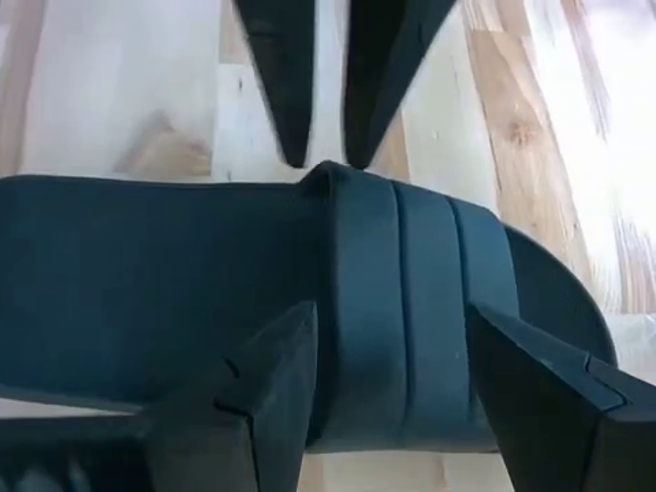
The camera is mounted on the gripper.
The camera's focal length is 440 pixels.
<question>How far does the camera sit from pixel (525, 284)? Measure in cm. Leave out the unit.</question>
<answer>16.4</answer>
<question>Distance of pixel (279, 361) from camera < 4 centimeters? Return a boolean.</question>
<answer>false</answer>
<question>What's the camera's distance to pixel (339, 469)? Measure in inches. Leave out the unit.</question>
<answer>6.3</answer>
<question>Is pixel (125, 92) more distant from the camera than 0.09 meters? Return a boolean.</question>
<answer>true</answer>
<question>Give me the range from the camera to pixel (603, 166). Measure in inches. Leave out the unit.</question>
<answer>9.1</answer>
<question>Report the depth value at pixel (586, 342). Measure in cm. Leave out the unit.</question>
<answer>16.2</answer>
